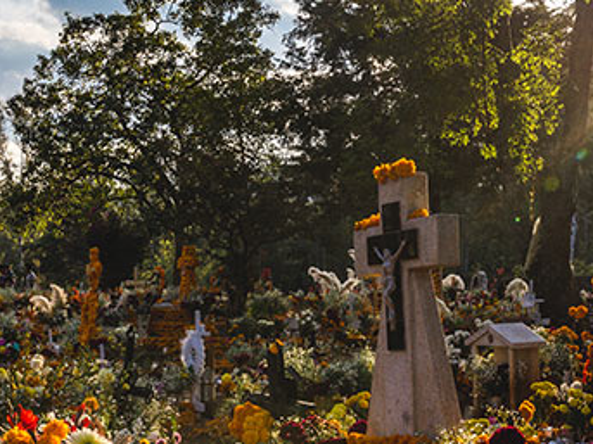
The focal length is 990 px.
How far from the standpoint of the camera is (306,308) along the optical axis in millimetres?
21661

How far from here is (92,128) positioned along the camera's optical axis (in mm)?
30849

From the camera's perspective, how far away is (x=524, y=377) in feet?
35.5

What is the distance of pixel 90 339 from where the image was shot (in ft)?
61.4

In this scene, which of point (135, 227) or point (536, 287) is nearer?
point (536, 287)

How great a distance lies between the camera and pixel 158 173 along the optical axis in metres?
31.0

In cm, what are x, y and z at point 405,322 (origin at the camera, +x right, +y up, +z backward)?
(103, -96, -938)

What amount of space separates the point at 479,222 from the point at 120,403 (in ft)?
123

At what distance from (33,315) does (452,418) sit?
15.1 m

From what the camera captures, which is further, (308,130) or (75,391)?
(308,130)

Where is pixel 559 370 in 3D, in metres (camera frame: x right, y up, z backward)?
(3.43, -1.95, -12.64)

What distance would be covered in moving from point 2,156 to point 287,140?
107ft

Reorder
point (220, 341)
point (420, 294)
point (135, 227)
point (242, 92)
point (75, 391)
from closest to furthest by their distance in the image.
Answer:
point (420, 294) → point (75, 391) → point (220, 341) → point (242, 92) → point (135, 227)

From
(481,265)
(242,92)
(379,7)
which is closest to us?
(379,7)

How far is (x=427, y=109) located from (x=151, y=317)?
855cm

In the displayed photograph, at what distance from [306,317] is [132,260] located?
2015 cm

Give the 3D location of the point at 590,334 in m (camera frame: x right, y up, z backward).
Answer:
(3.62, -1.39, -11.88)

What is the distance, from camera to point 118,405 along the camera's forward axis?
10769 mm

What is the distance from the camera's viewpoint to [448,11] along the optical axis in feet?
43.1

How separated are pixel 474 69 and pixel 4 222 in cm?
2156

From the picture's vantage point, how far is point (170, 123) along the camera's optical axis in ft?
104

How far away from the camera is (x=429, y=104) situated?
51.4 feet

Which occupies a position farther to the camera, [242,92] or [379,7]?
[242,92]
